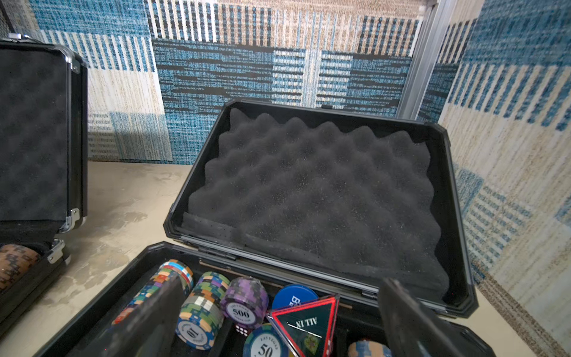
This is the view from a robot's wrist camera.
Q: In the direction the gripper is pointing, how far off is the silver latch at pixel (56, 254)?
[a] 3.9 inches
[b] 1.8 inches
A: a
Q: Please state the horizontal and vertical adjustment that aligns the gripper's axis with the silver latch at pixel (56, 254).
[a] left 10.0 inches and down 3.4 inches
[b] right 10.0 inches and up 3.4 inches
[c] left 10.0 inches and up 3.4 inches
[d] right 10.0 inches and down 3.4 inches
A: a
